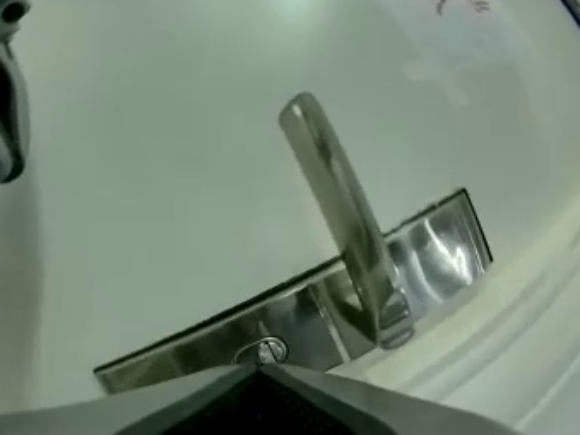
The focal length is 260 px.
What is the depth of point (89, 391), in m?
0.175
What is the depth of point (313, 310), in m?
0.165
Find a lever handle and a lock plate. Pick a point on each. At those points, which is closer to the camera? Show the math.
Lever handle: pixel (334, 197), depth ≈ 11.1 cm
Lock plate: pixel (449, 245), depth ≈ 17.0 cm
Compare the depths: 11.1 < 17.0
Closer to the camera: lever handle
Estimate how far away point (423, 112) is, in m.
0.180
